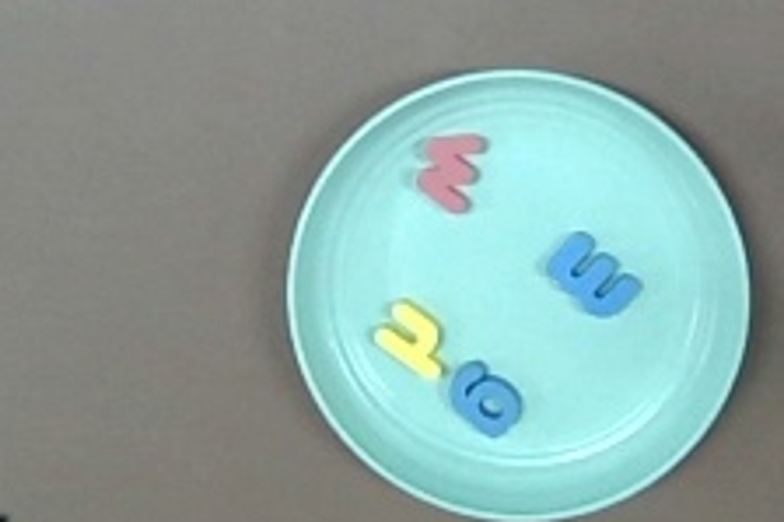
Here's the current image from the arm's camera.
Set the gripper width for the green plate @ (519, 275): how wide is it? No need to be exact.

around 0.20 m

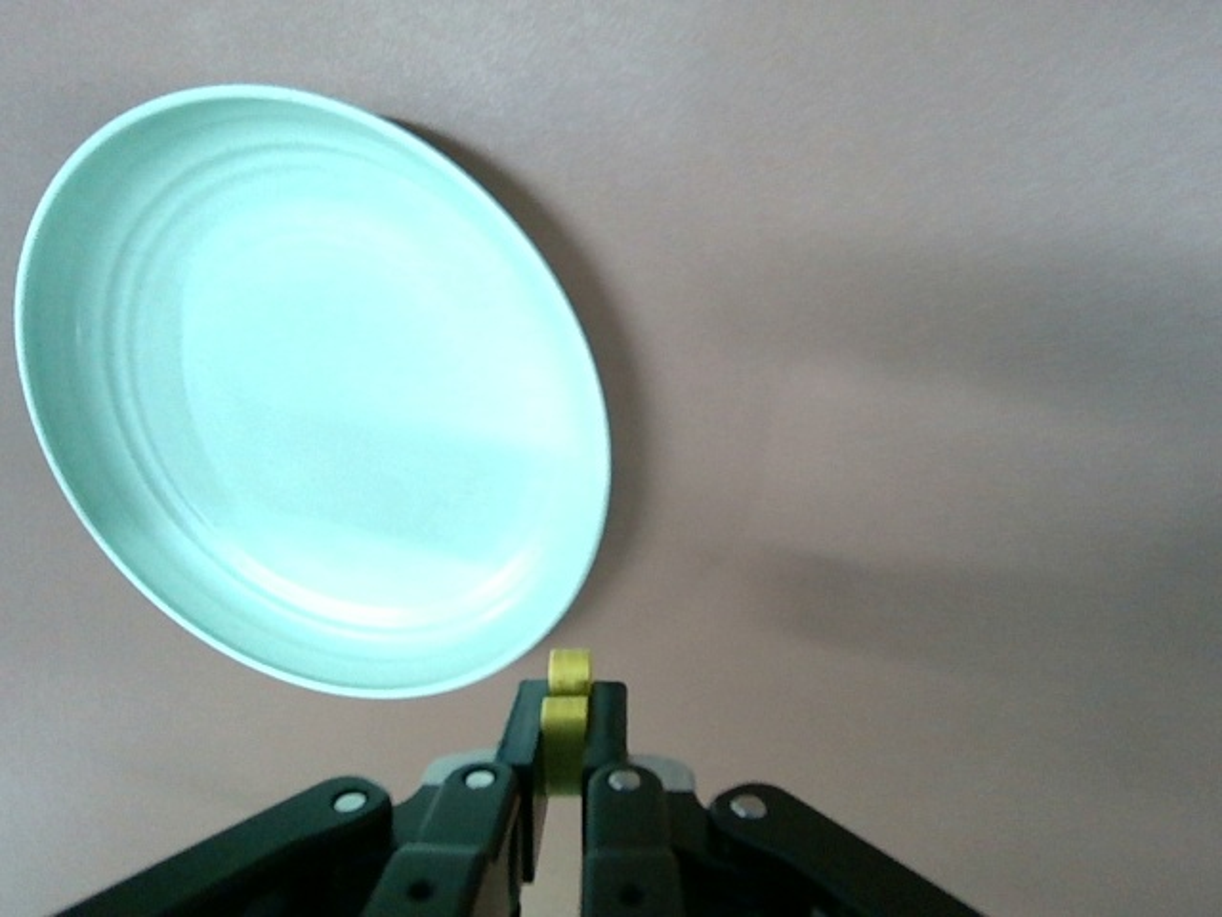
Set the gripper width for the plate @ (312, 381): how wide is it? No need to be exact.

around 0.20 m

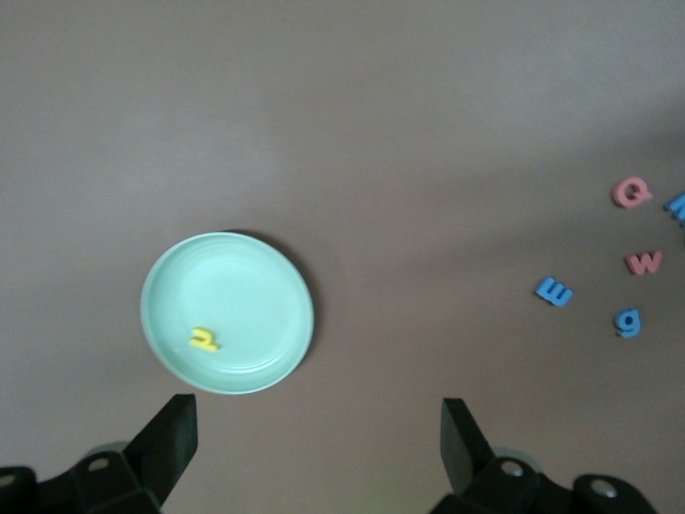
Set the gripper width for the blue plate @ (227, 311): how wide is it? No need to be exact.

around 0.20 m

